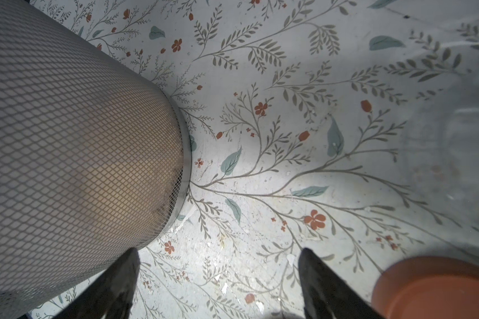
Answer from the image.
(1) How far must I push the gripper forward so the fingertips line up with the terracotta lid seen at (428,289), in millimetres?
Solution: Around 6 millimetres to go.
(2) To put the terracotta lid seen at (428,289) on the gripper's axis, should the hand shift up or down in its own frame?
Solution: It's down.
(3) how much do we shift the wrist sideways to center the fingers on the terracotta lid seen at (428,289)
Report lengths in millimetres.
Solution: 126 millimetres to the right or so.
